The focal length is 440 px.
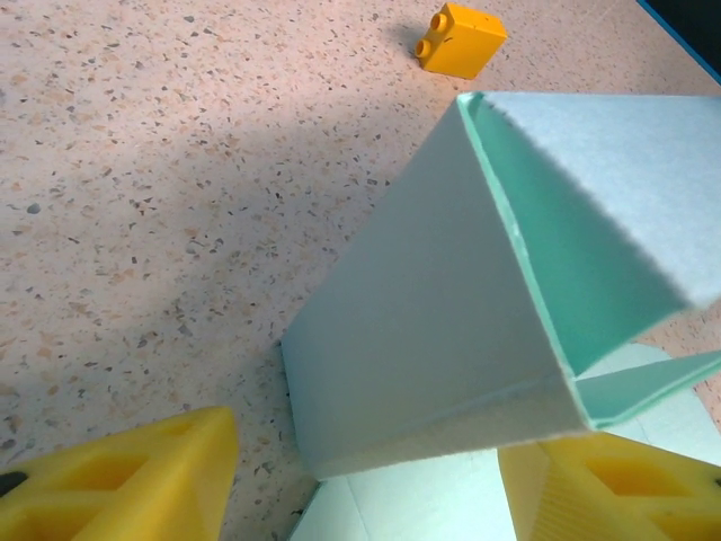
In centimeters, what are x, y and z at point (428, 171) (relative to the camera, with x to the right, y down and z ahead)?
(1.1, -1.6, 7.0)

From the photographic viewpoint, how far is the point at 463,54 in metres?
0.242

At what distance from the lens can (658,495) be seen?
0.209ft

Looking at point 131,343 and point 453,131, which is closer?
point 453,131

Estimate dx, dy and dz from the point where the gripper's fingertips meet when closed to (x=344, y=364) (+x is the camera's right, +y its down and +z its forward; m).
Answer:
(-0.005, -0.012, 0.008)

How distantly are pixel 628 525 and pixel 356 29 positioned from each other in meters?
0.247

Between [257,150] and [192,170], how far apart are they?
0.092ft

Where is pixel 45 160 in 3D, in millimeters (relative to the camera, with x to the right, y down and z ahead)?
(-99, -34, 137)

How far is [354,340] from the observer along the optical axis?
0.096m

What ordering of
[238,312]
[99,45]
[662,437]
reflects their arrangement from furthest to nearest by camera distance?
[662,437]
[99,45]
[238,312]

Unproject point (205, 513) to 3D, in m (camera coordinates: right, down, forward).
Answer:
(-0.028, 0.044, 0.078)

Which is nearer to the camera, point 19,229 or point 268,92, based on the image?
point 19,229

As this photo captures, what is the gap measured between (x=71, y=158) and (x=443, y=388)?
0.457 feet

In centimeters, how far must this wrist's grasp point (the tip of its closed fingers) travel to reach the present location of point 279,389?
5.2

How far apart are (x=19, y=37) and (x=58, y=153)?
0.162 feet

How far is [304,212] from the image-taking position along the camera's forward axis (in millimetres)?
170

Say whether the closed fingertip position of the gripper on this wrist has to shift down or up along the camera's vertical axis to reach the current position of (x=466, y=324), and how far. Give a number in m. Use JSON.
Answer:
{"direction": "up", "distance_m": 0.026}

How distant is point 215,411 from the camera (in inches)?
3.36

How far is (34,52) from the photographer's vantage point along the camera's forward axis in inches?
5.94

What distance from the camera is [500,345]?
58mm

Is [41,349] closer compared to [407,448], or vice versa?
[407,448]

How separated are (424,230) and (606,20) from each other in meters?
0.467

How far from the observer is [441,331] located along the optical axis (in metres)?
0.069

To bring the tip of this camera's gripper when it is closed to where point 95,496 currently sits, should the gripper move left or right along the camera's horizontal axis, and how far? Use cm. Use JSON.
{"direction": "left", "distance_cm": 3.7}

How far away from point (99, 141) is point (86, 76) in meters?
0.029

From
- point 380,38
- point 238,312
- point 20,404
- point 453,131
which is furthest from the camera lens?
point 380,38

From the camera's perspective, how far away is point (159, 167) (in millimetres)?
152
